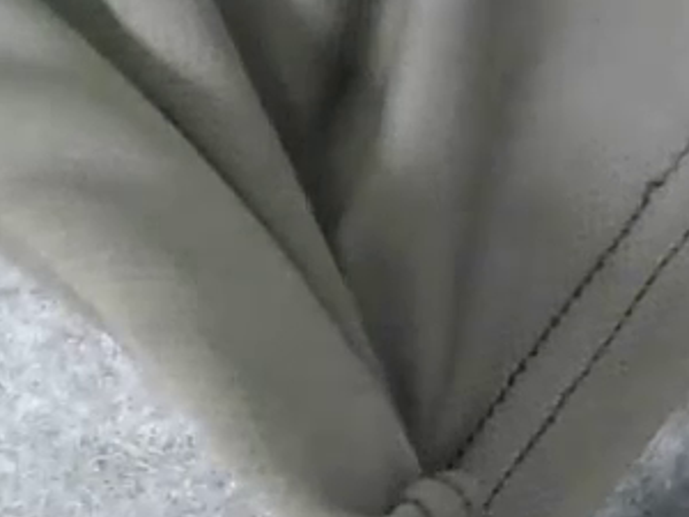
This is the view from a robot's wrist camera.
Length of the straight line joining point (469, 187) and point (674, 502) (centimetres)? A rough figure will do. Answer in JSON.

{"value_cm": 8}

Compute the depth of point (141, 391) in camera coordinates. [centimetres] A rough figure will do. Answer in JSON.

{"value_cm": 20}

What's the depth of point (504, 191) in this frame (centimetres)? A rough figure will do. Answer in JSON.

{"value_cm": 15}

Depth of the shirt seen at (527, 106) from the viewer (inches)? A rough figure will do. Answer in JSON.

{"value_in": 6}

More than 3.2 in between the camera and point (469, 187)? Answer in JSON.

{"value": true}

